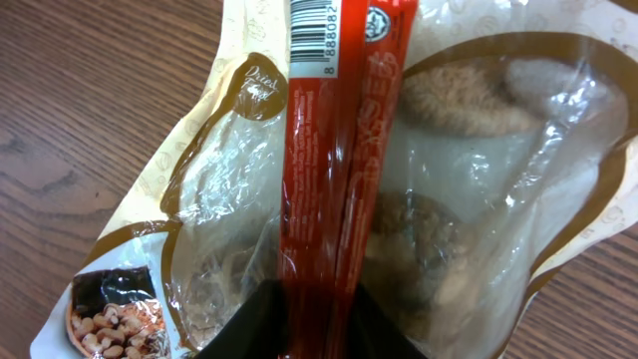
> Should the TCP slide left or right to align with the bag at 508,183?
right
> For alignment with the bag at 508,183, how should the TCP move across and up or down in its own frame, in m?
right by 0.053 meters, up by 0.033 meters
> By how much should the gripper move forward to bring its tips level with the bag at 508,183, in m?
0.009 meters
